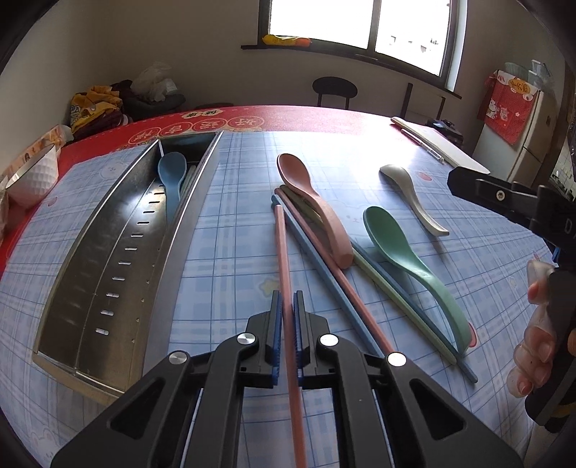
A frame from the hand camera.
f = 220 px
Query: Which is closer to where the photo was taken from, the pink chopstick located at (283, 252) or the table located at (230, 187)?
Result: The pink chopstick is the nearer one.
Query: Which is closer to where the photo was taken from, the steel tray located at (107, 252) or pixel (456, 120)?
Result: The steel tray located at (107, 252) is the nearer one.
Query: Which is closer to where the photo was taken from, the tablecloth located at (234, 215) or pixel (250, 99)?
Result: The tablecloth located at (234, 215) is the nearer one.
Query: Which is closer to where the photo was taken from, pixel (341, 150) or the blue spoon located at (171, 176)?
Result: The blue spoon located at (171, 176) is the nearer one.
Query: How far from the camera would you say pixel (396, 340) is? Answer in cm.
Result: The depth is 12.6 cm.
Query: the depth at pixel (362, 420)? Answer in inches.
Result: The camera is 1.6 in from pixel (362, 420).
